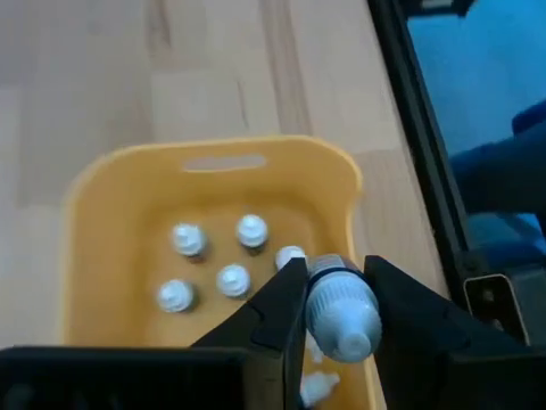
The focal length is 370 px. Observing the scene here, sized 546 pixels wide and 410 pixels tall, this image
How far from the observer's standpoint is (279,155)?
0.20 m

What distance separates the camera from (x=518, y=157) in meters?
0.59

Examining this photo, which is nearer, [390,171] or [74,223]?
[74,223]

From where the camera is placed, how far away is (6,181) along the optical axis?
26.5 centimetres

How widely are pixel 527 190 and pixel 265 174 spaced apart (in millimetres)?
561

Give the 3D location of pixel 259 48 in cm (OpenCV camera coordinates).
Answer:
(-1.0, -12.7, 30.1)

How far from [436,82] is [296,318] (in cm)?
130.0

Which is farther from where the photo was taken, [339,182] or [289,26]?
[289,26]

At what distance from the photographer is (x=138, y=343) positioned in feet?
0.72

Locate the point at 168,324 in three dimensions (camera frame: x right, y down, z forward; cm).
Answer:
(-6.7, 7.6, 23.8)

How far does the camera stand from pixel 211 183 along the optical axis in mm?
227

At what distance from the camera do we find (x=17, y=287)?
9.76 inches

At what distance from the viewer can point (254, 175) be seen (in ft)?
0.73

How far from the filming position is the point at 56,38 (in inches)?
11.76

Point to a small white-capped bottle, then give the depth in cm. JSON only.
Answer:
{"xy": [338, 313], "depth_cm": 7.7}

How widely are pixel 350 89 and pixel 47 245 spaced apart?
0.25 meters

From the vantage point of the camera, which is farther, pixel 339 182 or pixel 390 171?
pixel 390 171

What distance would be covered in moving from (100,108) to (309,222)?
7.04 inches
